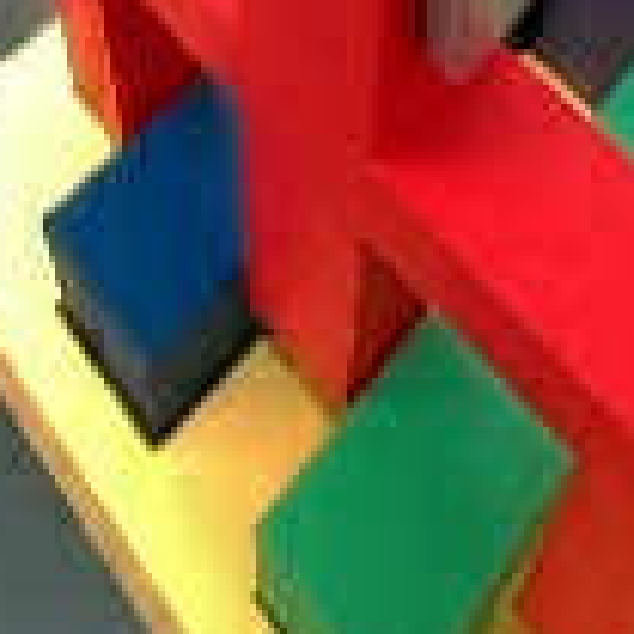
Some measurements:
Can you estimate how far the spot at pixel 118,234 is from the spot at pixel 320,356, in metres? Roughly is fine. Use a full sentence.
A straight line from the spot at pixel 320,356 to the spot at pixel 118,234 would be 0.05 m long.
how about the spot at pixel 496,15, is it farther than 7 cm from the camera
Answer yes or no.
yes
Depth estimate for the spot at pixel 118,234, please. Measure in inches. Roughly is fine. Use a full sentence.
Looking through the camera, the spot at pixel 118,234 is about 8 in away.
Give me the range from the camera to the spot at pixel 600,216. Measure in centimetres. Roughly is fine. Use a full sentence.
The estimated depth of the spot at pixel 600,216 from the camera is 14 cm.
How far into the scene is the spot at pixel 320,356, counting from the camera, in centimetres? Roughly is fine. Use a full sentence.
The spot at pixel 320,356 appears at a camera distance of 20 cm.
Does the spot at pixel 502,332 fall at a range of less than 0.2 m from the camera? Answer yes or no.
yes
